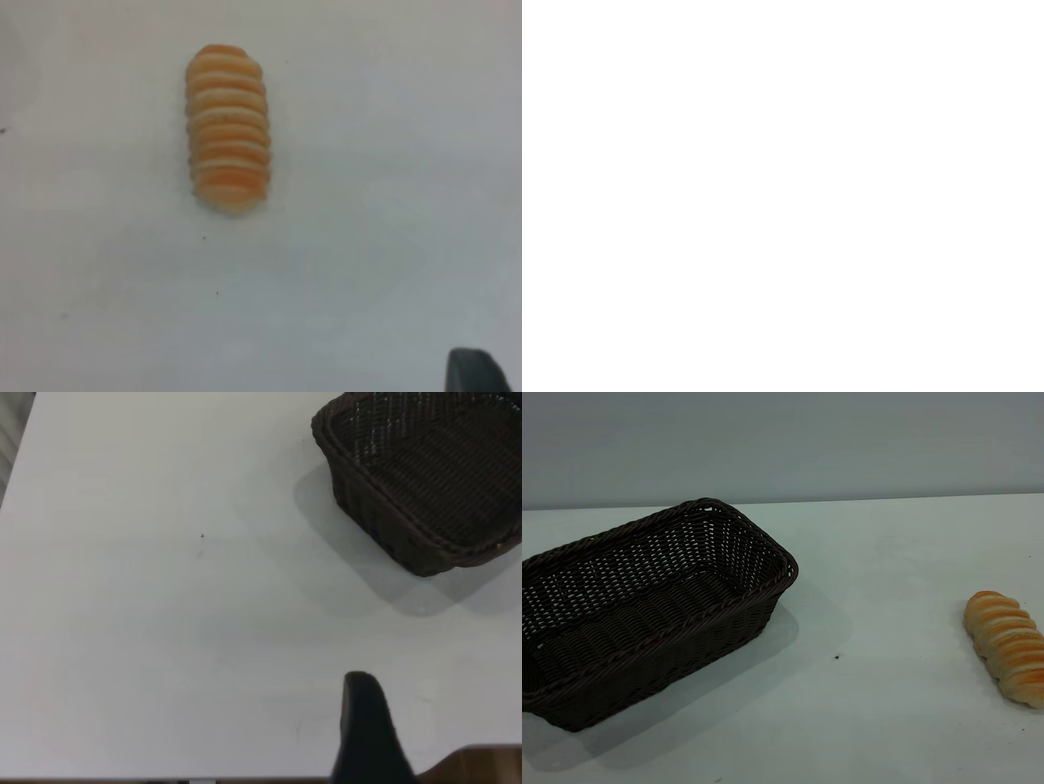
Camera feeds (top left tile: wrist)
In this image, the depth of the bread at (228, 129) is roughly 447mm.
The span of the bread at (228, 129) from edge to edge is 63mm.
